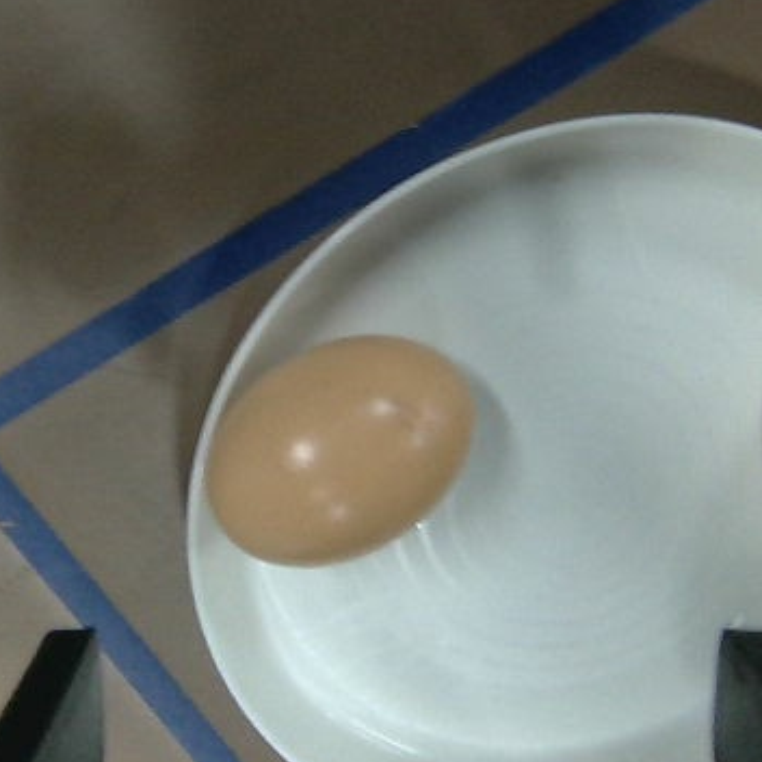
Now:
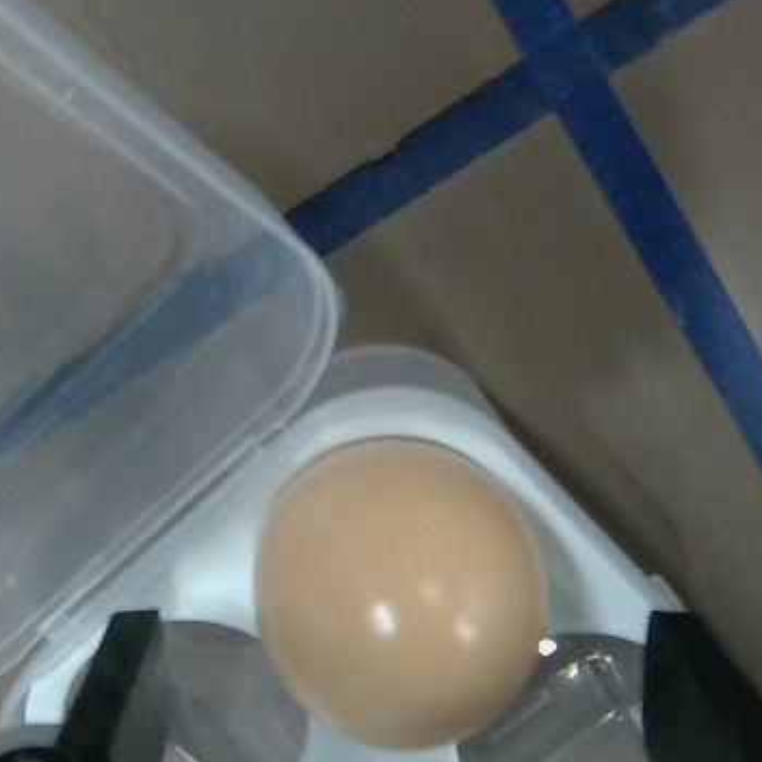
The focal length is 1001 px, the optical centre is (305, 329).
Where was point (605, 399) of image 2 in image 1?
out of view
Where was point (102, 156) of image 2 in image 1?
out of view
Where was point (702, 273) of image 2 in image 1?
out of view
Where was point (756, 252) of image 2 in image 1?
out of view
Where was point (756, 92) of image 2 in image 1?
out of view
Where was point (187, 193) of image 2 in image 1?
out of view
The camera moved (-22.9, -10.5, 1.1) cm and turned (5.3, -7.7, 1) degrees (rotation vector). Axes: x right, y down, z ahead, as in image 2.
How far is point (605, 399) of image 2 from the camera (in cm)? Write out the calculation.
In image 1: out of view, so can't triangulate
Estimated depth ≈ 18.1 cm
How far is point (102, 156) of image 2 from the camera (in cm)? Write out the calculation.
In image 1: out of view, so can't triangulate
Estimated depth ≈ 16.9 cm
